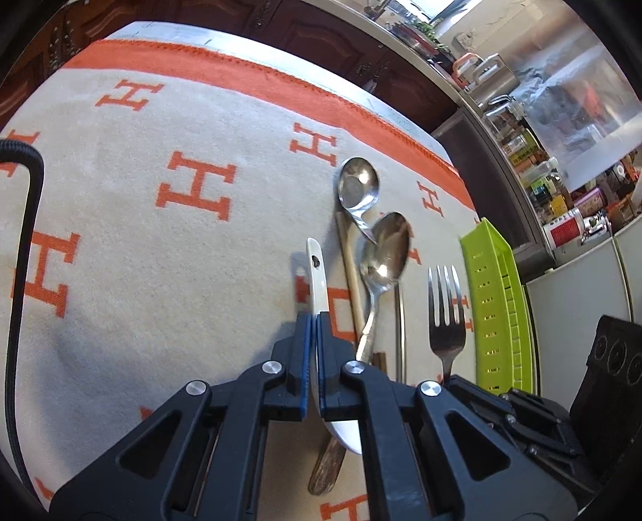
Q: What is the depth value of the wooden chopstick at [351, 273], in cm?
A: 15.6 cm.
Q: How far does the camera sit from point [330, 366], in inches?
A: 3.2 in.
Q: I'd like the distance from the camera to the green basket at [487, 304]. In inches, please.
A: 8.6 in.
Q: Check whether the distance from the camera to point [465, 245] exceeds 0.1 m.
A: Yes.
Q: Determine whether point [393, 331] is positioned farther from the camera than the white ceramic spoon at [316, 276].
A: Yes.
